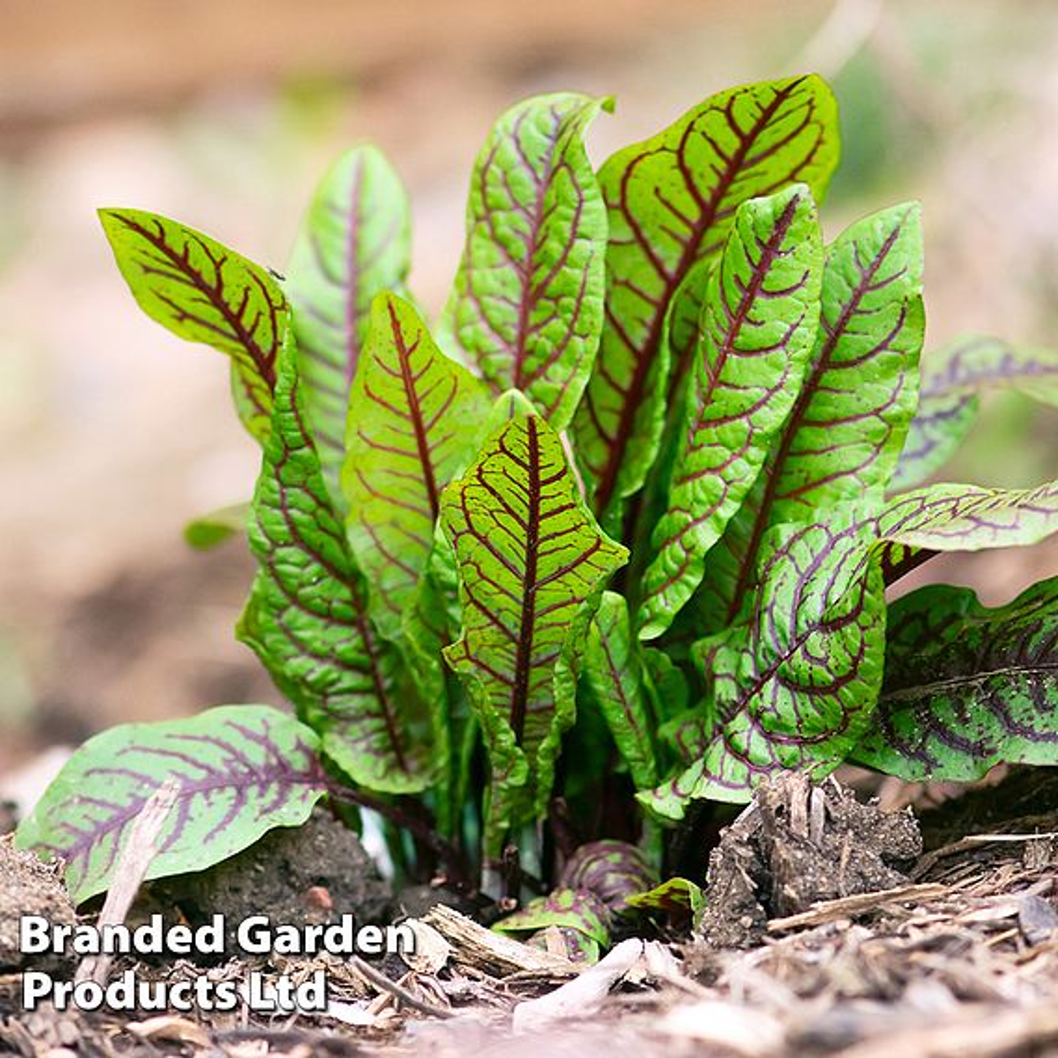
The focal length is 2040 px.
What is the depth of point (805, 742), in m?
0.384
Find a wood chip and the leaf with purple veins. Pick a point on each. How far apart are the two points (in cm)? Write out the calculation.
Wood chip: pixel (131, 872), depth ≈ 38.5 cm
Leaf with purple veins: pixel (325, 617), depth ≈ 42.7 cm
Gap in the image plane ≈ 5.7 cm
Depth gap = 42.7 − 38.5 = 4.2 cm
Total distance = √(gap in the image plane² + depth gap²) = √(5.7² + 4.2²) = 7.1 cm
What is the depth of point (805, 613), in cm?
38.2
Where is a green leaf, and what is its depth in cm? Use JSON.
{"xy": [736, 388], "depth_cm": 39.2}
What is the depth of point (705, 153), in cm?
41.0
